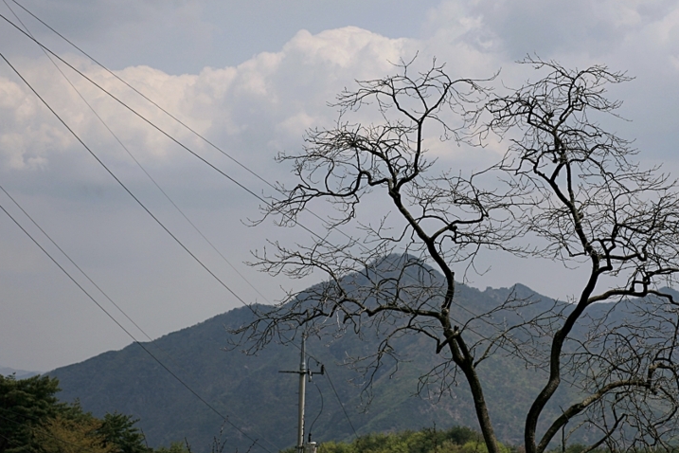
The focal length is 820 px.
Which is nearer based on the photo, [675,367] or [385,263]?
[675,367]

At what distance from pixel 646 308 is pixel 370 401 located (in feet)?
9.99

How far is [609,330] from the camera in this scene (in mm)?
8209

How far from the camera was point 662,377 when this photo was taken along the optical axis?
25.8ft

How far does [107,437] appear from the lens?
45.4 m

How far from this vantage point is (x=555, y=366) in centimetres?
775

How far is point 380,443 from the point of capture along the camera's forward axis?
71212mm

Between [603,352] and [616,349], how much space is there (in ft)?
0.45

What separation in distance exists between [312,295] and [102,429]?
4015cm

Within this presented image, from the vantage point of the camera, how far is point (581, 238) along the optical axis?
7930mm

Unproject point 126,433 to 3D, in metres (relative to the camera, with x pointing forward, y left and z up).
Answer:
(46.81, 11.83, -11.53)

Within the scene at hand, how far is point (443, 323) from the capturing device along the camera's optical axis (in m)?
8.04

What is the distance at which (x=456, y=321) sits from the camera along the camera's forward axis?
29.4 ft

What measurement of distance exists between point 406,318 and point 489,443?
1.62 m

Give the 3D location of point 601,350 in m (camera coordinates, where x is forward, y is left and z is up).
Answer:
(8.38, -2.72, -1.28)

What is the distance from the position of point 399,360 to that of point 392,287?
2.59 feet

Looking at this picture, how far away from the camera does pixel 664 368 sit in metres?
7.95

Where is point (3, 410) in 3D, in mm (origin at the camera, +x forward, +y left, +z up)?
(41350, 16346, -8987)

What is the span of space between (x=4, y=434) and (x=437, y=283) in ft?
124

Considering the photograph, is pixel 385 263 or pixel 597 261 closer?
pixel 597 261
